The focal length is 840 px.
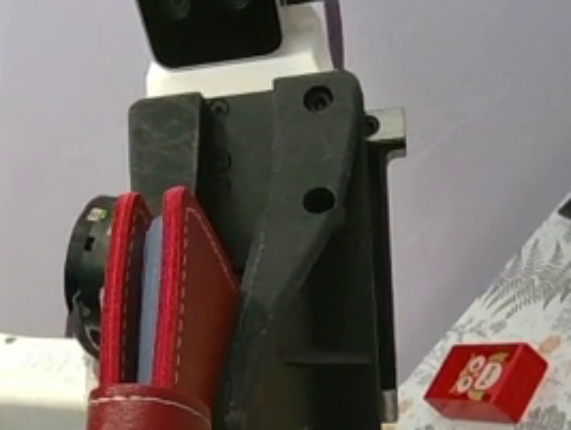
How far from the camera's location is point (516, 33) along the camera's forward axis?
923mm

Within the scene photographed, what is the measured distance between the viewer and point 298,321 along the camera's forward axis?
0.206m

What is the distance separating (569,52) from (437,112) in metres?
0.154

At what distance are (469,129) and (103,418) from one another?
33.11 inches

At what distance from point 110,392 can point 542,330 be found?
2.363 ft

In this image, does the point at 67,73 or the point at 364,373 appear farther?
the point at 67,73

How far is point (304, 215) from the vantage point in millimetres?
206

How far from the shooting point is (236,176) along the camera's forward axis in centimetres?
23.8

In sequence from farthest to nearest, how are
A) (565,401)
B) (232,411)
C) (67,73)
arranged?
(67,73) → (565,401) → (232,411)

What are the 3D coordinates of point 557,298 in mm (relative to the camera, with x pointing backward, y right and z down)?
(-810, 253, 80)

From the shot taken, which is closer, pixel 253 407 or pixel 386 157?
pixel 253 407

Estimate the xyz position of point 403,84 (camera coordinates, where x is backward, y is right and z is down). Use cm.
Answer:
(-90.0, 11.8, -13.0)

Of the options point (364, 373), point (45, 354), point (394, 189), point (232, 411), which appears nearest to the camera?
point (232, 411)

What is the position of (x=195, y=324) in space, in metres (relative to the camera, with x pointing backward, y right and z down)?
(-0.146, -0.016, 0.019)

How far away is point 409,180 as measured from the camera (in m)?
0.917

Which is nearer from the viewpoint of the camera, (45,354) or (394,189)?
(45,354)

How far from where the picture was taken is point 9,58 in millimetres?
794

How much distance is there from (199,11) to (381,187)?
74mm

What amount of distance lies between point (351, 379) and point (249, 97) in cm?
8.5

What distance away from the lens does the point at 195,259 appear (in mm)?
149

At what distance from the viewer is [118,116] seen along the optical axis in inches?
32.56

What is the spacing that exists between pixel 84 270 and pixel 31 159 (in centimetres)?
52.4

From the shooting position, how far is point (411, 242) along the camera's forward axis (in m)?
0.928
